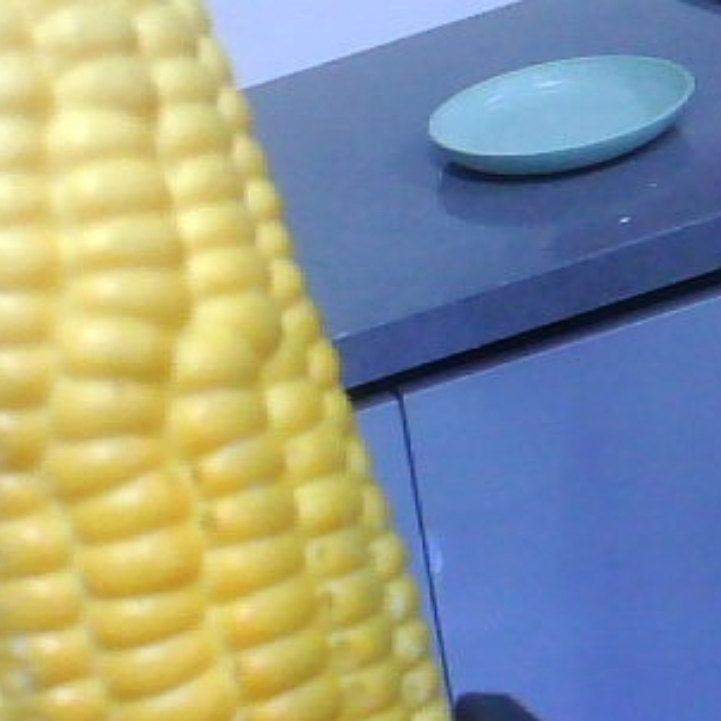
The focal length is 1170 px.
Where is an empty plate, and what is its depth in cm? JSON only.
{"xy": [562, 113], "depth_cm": 101.1}
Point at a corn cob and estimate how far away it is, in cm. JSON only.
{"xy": [139, 559], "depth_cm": 8.1}
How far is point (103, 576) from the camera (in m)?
0.081
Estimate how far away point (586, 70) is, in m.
1.039
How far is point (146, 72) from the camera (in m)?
0.083
